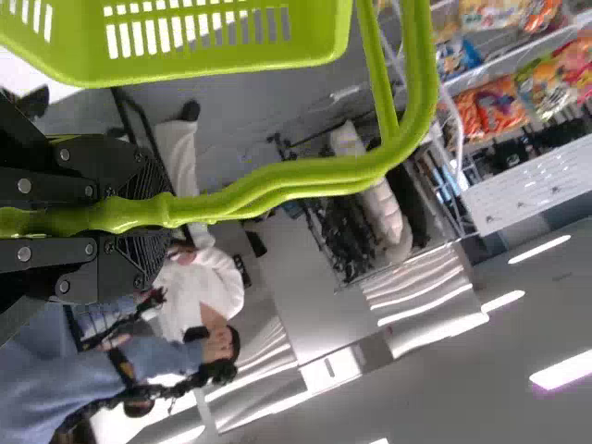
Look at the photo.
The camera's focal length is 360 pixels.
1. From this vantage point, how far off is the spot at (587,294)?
Approx. 399.8 centimeters
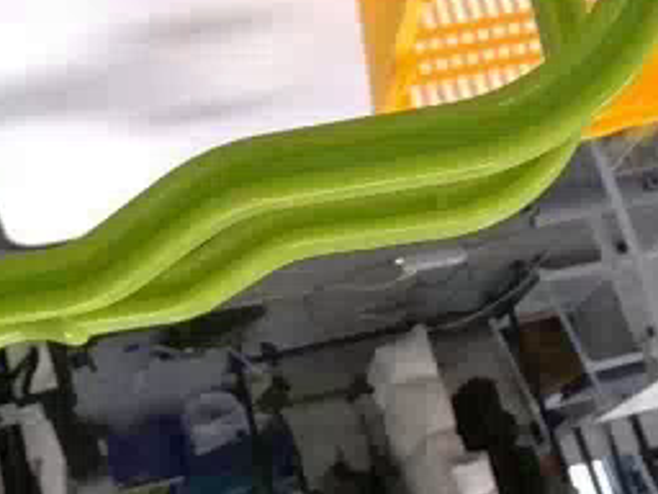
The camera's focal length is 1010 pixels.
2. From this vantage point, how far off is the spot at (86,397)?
Approx. 391.2 centimeters
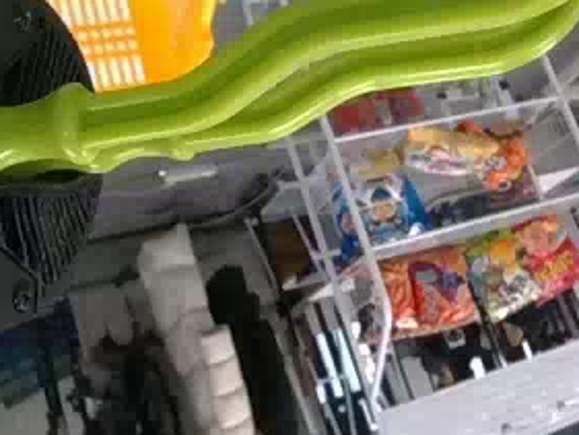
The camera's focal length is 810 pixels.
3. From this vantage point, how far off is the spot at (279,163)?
Approx. 393.4 centimeters
